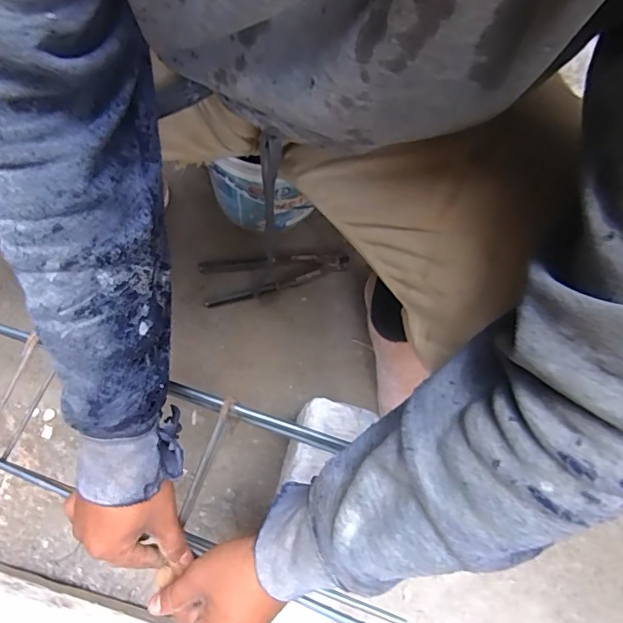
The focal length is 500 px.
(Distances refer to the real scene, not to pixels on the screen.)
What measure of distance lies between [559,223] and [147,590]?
0.610 m

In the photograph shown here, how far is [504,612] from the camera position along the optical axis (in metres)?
0.628

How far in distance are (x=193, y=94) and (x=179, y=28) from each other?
101 mm

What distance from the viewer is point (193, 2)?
0.914 ft

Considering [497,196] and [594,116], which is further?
[497,196]

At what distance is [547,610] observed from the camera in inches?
25.07

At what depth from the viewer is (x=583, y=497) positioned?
216 millimetres

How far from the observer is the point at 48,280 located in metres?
0.297

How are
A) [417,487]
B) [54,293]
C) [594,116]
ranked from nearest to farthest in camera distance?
1. [594,116]
2. [417,487]
3. [54,293]

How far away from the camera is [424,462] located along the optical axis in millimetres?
267

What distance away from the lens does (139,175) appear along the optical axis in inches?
13.10

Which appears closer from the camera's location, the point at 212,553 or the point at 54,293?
the point at 54,293

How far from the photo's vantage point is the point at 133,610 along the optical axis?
55.6 cm

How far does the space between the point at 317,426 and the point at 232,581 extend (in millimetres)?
193

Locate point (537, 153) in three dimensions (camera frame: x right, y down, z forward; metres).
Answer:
(0.129, -0.089, 0.311)

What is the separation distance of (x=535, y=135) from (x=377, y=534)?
9.86 inches

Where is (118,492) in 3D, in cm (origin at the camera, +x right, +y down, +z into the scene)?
(-13.6, 12.7, 32.5)

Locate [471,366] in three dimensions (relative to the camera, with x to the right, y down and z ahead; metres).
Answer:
(0.089, 0.033, 0.286)

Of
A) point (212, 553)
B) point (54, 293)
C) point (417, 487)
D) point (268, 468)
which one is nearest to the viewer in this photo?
point (417, 487)

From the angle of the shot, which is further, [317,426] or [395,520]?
[317,426]

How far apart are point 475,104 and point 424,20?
1.90 inches

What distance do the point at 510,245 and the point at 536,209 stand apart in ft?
0.077

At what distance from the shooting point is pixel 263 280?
28.87 inches
